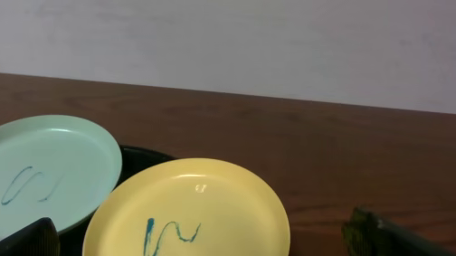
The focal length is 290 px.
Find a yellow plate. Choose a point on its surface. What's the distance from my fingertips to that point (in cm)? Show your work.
Where the fingertips would meet: pixel (193, 237), depth: about 9.5 cm
Yellow plate: pixel (187, 233), depth: about 27.9 cm
Ahead = object depth - fingertip depth = 27.9 - 9.5 = 18.4 cm
Right of the fingertips: about -0.5 cm
Down from the fingertips: about 6.4 cm
Distance = sqrt(ahead^2 + right^2 + down^2) = sqrt(18.4^2 + (-0.5)^2 + 6.4^2) = 19.5 cm
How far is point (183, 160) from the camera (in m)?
0.336
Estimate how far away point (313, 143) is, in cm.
46.0
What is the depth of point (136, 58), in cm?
59.6
